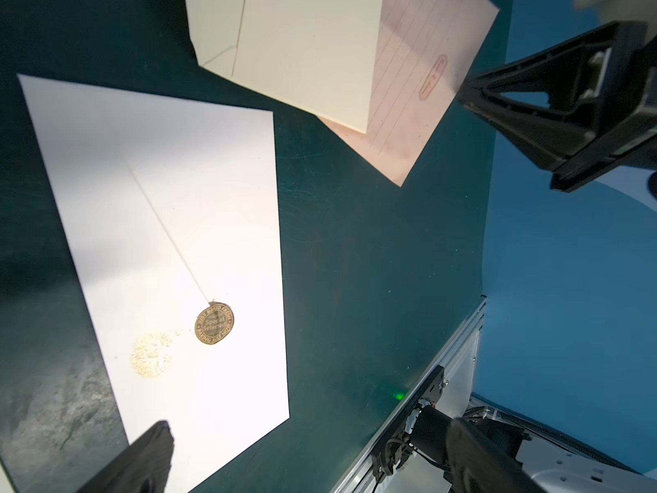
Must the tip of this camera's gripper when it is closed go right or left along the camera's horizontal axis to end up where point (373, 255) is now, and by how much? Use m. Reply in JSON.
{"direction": "right", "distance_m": 0.049}

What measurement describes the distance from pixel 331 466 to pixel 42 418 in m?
0.28

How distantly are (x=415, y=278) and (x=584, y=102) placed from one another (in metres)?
0.21

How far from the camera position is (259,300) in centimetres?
18.4

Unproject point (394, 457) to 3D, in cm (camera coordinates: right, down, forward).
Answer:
(9.7, 29.0, 39.2)

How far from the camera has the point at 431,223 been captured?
35.5 cm

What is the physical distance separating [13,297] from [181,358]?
78 mm

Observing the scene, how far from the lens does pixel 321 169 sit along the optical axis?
205 millimetres

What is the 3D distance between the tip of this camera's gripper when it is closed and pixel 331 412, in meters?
0.21

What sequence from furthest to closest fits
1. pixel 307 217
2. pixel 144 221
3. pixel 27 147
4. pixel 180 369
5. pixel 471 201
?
pixel 471 201 → pixel 307 217 → pixel 180 369 → pixel 144 221 → pixel 27 147

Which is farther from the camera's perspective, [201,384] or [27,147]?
[201,384]

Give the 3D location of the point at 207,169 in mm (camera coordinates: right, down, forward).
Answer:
(-65, -38, 145)

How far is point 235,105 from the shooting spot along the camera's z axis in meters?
0.15

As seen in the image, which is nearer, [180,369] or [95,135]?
[95,135]

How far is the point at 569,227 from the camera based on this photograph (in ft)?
1.50

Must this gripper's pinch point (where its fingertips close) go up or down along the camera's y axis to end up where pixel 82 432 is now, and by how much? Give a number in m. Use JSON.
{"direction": "down", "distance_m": 0.028}

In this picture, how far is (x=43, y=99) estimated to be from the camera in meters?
0.10

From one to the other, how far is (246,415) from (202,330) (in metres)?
0.08

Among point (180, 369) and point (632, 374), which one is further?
point (632, 374)

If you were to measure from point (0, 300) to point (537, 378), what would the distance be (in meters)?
0.78

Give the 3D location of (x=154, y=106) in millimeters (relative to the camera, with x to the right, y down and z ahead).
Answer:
(-79, -59, 124)

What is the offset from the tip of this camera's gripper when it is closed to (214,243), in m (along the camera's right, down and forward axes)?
(-0.059, -0.058, 0.063)

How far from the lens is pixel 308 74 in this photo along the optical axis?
0.583 feet

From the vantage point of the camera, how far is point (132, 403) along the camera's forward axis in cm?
13.5

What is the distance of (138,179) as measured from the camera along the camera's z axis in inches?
4.86

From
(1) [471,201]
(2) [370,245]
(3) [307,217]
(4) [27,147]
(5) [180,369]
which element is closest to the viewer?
(4) [27,147]

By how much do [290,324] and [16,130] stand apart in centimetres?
17.2
